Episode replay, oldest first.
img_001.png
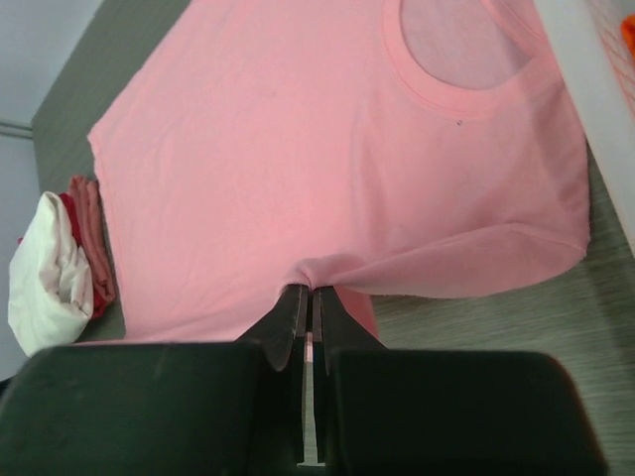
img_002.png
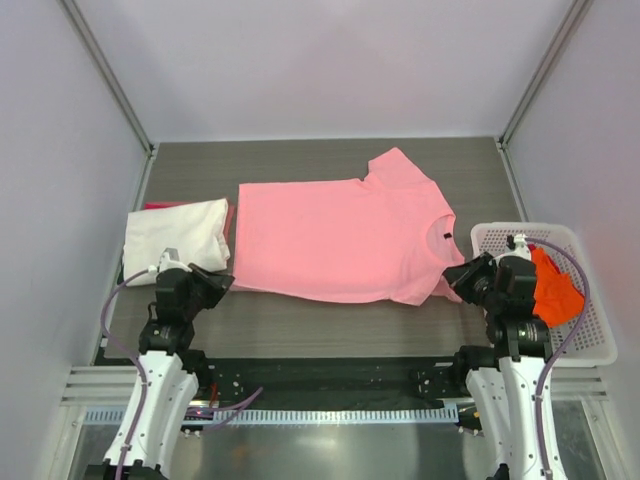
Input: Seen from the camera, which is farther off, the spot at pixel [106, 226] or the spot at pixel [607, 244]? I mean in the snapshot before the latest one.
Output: the spot at pixel [106, 226]
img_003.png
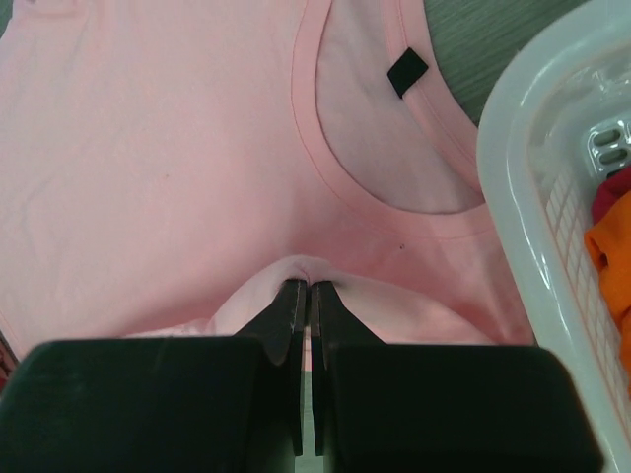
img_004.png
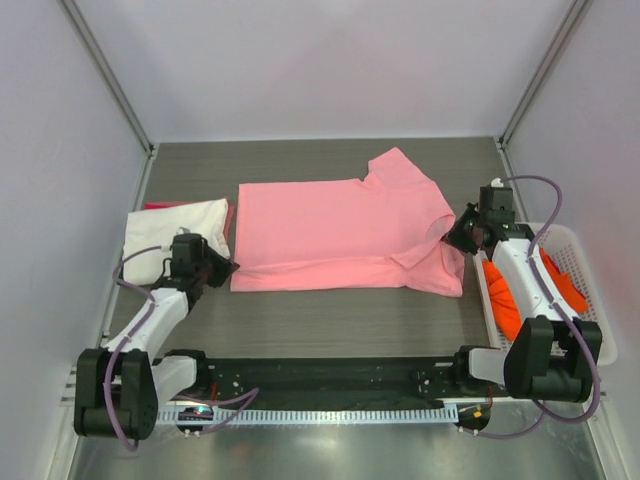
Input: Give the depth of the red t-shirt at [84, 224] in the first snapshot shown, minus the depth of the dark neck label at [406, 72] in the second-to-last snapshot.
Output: 39.3 centimetres
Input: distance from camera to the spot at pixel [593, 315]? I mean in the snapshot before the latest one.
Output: 13.7 centimetres
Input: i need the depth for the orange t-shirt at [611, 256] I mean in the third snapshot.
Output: 15.3 centimetres
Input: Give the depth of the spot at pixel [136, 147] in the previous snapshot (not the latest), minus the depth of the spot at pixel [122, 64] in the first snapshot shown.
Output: -26.1 centimetres
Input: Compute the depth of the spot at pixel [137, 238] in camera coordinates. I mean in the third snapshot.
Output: 34.4 centimetres
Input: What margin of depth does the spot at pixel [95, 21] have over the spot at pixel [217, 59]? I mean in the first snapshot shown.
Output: 19.9 centimetres
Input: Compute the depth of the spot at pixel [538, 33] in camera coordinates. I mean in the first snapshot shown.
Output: 23.5 centimetres
